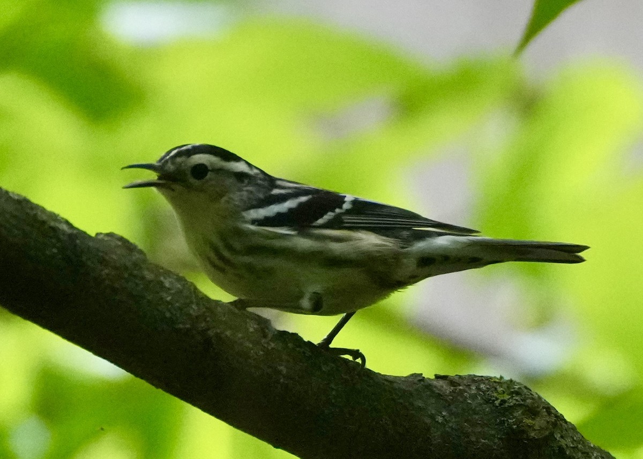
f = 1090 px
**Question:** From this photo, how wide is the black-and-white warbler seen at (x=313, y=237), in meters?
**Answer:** 0.040 meters

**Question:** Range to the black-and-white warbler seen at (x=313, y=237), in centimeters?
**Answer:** 28.3 centimeters

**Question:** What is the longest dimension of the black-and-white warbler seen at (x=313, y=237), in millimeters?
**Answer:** 121 millimeters

